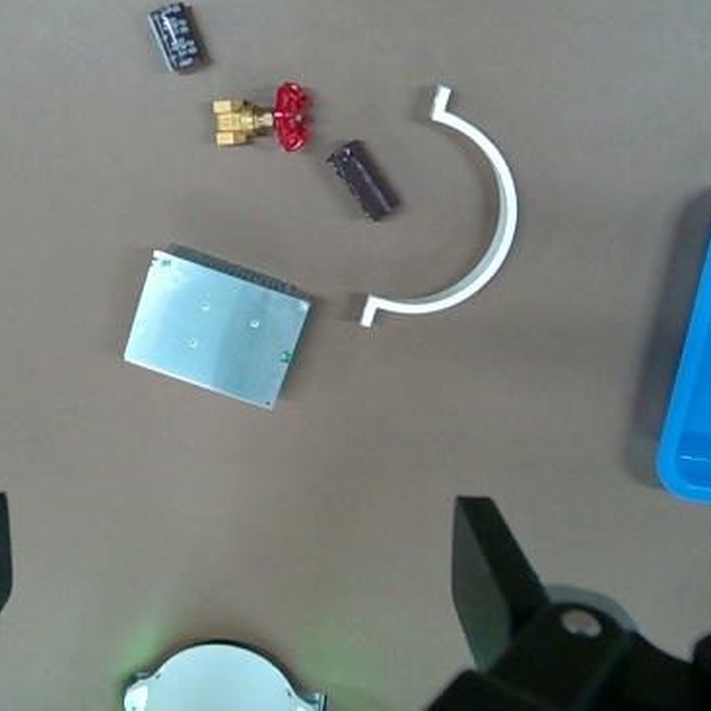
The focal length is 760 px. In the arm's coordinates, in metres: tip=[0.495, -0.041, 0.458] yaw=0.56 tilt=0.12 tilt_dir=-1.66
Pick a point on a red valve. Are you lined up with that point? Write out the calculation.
Red valve: at (292, 113)
Where the gripper would land: (307, 224)
Gap right in the picture ~ -0.009 m
Gap up in the picture ~ 0.089 m
Picture right, in the arm's axes = (cos(yaw), sin(yaw)) = (cos(0.56), sin(0.56)) = (0.847, 0.531)
Picture up, in the arm's axes = (-sin(yaw), cos(yaw)) = (-0.531, 0.847)
Move = gap right * picture right + gap up * picture up = -0.009 * (0.847, 0.531) + 0.089 * (-0.531, 0.847) = (-0.055, 0.071) m
Goal = tip + move = (0.495, -0.041) + (-0.055, 0.071) = (0.440, 0.030) m
Length of the move = sqrt((-0.055)**2 + 0.071**2) = 0.090 m
Lined up (within 0.02 m)? 0.090 >= 0.02, so no
